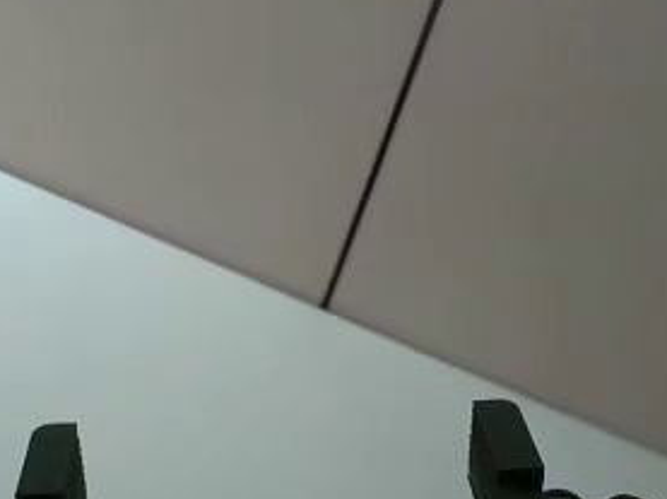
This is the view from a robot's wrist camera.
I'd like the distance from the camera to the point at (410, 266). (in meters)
approximately 0.462 m
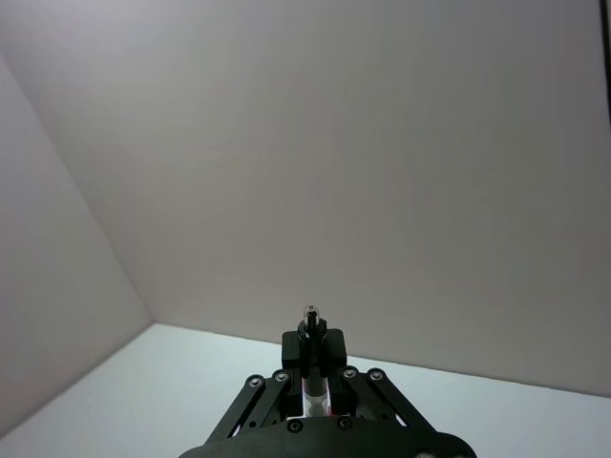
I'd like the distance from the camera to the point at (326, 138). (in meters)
approximately 0.441 m
